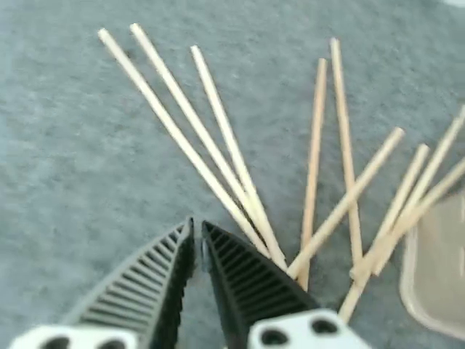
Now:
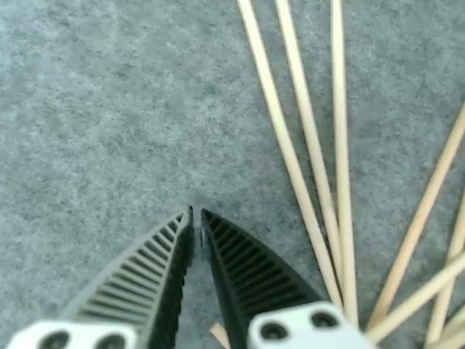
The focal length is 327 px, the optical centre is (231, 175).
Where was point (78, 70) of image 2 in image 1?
[18, 138]
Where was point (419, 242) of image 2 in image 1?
[318, 190]
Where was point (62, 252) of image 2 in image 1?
[23, 270]
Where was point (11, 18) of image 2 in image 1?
out of view
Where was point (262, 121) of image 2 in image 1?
[166, 137]
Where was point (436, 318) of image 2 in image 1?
[353, 243]
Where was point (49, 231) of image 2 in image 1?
[11, 256]
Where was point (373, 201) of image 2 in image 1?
[271, 170]
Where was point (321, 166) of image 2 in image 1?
[219, 155]
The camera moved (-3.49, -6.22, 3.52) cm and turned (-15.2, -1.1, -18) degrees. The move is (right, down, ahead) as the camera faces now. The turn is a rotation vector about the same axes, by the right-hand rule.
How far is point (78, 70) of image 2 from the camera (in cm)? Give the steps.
Match in image 1: (18, 138)
Lens distortion: small
With the camera's turn undone = (18, 138) rotated by (15.2, 1.1, 18) degrees = (44, -24)
Shift in y = -24 − 70 = -94 px
Pixels from centre = -24 − 175 = -199 px
Depth = (focal length × move down − pixels from centre × move ahead) ÷ shift = (327 × (-6.22) − (-199) × 3.52) ÷ (-94) = (-2033.94 − (-700.48)) ÷ (-94) = -1333.46 ÷ (-94) = 14.2 cm
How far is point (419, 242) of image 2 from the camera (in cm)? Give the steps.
Match in image 1: (318, 190)
Lens distortion: small
With the camera's turn undone = (318, 190) rotated by (15.2, 1.1, 18) degrees = (330, 131)
Shift in y = 131 − 242 = -111 px
Pixels from centre = 131 − 175 = -44 px
Depth = (focal length × move down − pixels from centre × move ahead) ÷ shift = (327 × (-6.22) − (-44) × 3.52) ÷ (-111) = (-2033.94 − (-154.88)) ÷ (-111) = -1879.06 ÷ (-111) = 16.9 cm
